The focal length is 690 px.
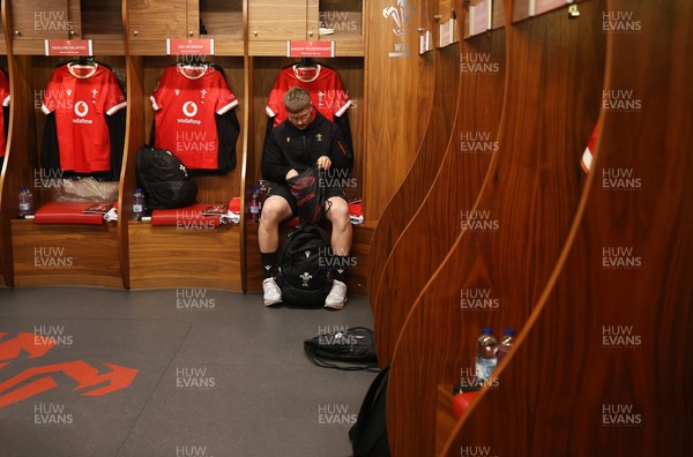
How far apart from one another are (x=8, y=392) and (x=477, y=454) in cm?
226

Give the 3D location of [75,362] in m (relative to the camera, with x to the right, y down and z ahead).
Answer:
(-1.27, 0.63, 3.21)

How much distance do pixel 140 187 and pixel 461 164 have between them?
117 inches

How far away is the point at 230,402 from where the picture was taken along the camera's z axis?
280cm

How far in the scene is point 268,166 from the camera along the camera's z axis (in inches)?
175

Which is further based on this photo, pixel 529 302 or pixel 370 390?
pixel 370 390

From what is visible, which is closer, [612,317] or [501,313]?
[612,317]

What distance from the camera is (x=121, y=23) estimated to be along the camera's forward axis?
16.1 ft

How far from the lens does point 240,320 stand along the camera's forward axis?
3881 mm

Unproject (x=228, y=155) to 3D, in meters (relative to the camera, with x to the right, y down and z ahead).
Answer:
(-0.84, -0.52, 4.87)

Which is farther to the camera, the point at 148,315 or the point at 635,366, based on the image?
the point at 148,315

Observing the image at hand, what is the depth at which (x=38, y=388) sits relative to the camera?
2.91m

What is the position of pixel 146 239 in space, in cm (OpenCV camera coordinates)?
(-130, 7, 448)

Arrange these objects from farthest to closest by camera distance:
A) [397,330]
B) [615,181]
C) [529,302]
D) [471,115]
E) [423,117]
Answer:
[423,117]
[397,330]
[471,115]
[529,302]
[615,181]

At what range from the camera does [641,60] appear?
1.21 metres

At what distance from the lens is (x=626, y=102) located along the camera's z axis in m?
1.20

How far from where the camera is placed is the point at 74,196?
4.98 meters

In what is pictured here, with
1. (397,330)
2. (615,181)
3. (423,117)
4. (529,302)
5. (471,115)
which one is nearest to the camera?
(615,181)

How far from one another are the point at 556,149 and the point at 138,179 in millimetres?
3523

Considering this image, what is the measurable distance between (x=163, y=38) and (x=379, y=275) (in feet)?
7.75

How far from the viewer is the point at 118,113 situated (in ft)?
15.7

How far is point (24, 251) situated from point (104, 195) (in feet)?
2.22

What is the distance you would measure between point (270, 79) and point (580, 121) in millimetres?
3509
